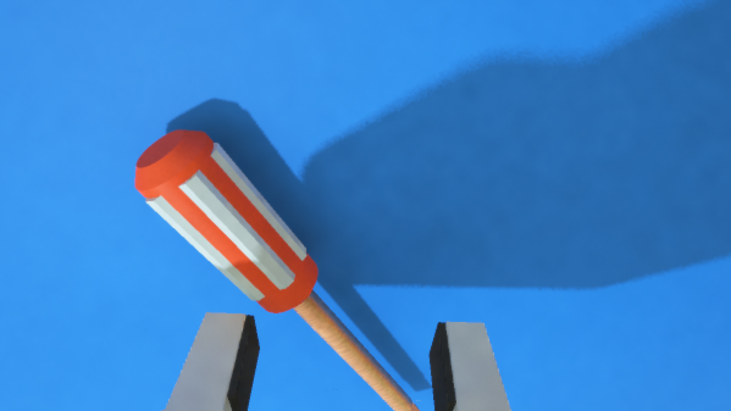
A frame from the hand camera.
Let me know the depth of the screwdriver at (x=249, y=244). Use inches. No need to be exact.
About 4 inches.
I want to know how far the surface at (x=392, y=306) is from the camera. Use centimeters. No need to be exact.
Depth: 14 centimeters.
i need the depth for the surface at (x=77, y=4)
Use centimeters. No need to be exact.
About 8 centimeters from the camera.
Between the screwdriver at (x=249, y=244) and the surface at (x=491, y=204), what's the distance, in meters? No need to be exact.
Just about 0.06 meters.
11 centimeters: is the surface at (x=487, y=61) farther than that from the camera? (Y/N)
N
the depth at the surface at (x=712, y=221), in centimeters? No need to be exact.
That's 12 centimeters.
